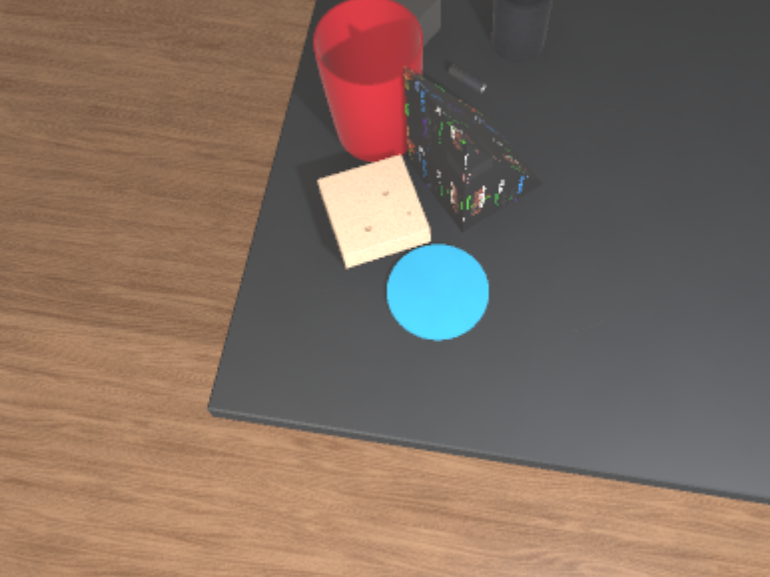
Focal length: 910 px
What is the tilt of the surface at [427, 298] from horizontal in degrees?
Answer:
0°
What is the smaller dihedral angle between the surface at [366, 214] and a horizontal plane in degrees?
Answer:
0°
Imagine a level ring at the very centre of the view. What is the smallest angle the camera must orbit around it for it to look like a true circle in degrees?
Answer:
23°
